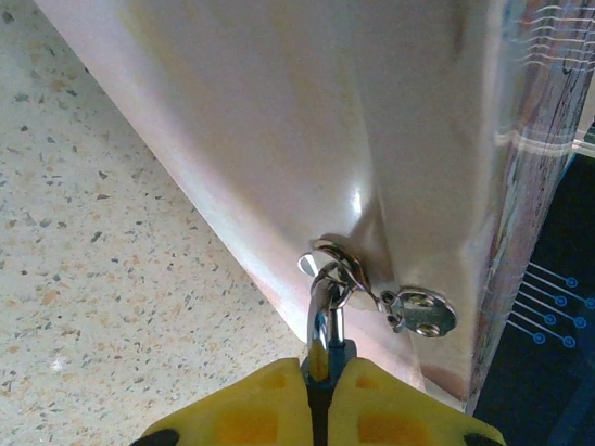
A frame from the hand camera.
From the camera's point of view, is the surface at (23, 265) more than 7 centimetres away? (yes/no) Yes
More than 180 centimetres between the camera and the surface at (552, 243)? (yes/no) No
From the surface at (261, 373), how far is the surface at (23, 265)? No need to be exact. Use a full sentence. The straight-line distance between the surface at (261, 373) and the surface at (23, 265) is 9 centimetres.
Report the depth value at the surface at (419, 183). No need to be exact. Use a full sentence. The surface at (419, 183) lies at roughly 6 centimetres from the camera.
